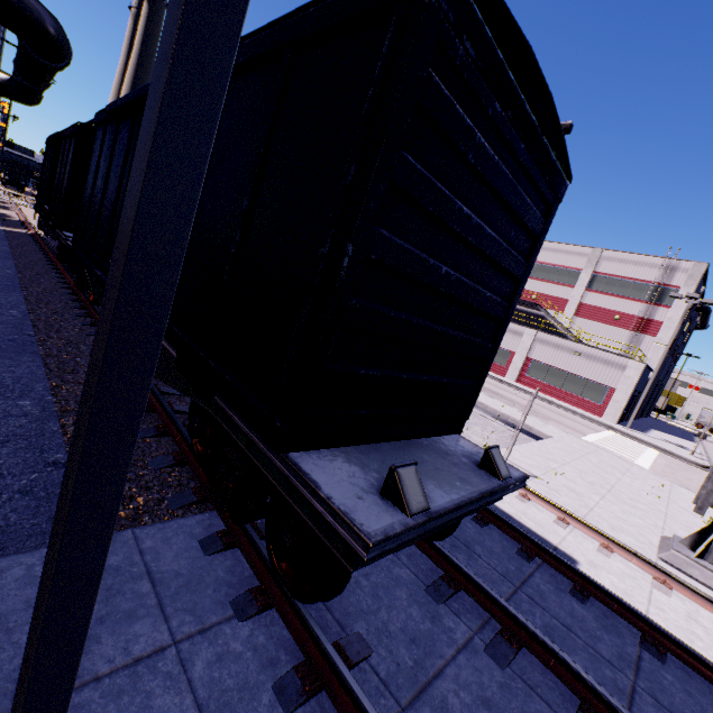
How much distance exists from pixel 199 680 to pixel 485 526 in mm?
4586

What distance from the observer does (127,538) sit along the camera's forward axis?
331 cm

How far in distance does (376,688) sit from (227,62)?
12.9 ft

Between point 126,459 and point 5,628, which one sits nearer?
point 126,459

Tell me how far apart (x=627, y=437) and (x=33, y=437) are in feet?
96.9

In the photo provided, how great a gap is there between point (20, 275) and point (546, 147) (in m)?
14.4

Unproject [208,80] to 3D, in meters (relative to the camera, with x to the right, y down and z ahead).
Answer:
(-0.48, -0.90, 1.17)

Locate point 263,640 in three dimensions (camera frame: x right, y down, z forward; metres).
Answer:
(-0.74, 2.25, 2.85)

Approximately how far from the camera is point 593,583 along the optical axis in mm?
4875

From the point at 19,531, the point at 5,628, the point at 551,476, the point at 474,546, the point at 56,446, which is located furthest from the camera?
the point at 551,476

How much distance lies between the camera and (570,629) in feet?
13.6

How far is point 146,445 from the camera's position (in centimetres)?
481

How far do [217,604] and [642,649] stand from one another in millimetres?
4903

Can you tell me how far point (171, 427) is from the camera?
521 cm

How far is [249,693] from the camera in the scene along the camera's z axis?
247 centimetres

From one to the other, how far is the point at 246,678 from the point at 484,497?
90.6 inches

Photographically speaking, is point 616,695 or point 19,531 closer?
point 19,531

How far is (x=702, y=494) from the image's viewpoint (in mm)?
6610

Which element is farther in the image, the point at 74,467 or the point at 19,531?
the point at 19,531

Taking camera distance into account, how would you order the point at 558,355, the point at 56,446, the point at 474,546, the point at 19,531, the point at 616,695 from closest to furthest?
the point at 19,531
the point at 616,695
the point at 56,446
the point at 474,546
the point at 558,355

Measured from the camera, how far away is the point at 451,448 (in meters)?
4.18

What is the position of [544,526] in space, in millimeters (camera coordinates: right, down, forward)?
(3378, 3057, 6481)

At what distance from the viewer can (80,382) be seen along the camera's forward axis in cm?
594
